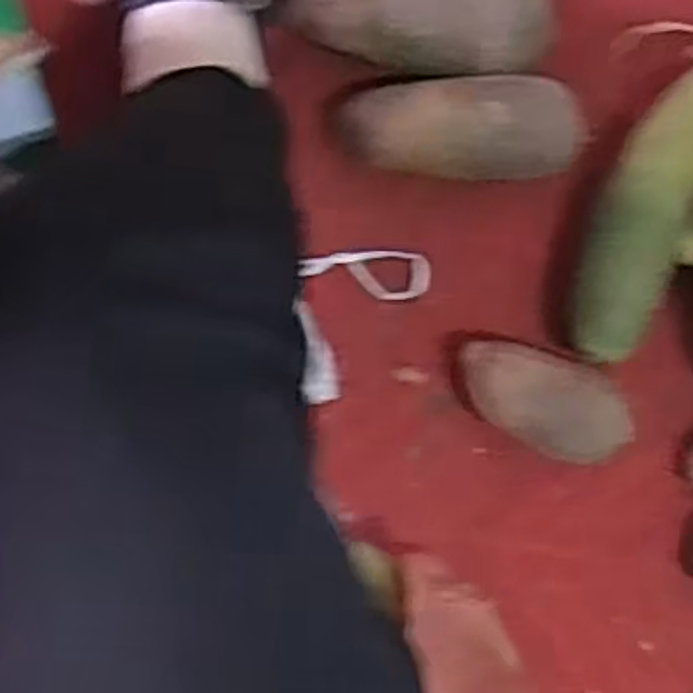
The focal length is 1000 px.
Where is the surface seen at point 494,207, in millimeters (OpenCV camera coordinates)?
(99, -93, 668)

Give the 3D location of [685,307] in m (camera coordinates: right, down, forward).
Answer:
(0.235, -0.027, 0.692)

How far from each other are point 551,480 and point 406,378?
0.393 feet

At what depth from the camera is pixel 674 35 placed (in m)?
0.70

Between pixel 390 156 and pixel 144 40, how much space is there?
175 mm

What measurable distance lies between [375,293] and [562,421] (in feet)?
0.48

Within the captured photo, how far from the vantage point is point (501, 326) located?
0.67 metres

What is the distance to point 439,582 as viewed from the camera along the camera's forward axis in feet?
1.90

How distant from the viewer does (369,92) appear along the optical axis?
2.064ft

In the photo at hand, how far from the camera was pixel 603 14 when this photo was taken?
715 millimetres

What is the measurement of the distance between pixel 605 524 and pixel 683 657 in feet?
0.34

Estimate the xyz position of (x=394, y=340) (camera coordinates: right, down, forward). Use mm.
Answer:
(32, -4, 665)

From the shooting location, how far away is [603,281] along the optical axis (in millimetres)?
639

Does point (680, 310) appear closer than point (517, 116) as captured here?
No

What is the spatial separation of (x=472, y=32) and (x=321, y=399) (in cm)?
25.1

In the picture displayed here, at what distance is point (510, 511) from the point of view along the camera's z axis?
2.187ft

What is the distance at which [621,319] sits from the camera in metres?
0.64

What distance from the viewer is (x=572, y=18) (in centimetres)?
71.7

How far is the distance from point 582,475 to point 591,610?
0.291 ft
